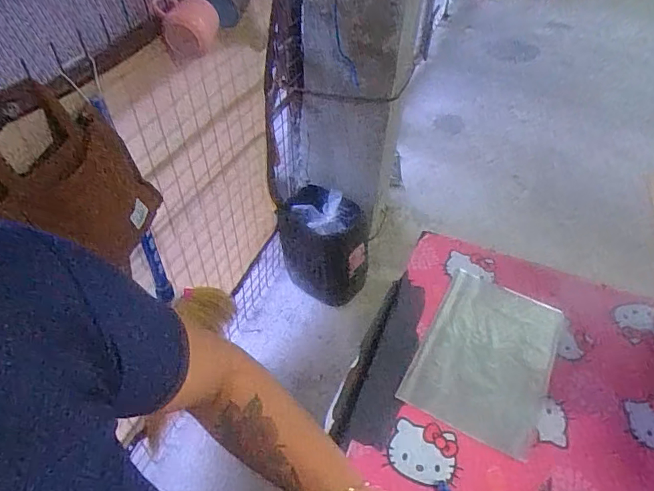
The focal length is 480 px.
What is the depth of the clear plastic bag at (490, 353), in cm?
67.2
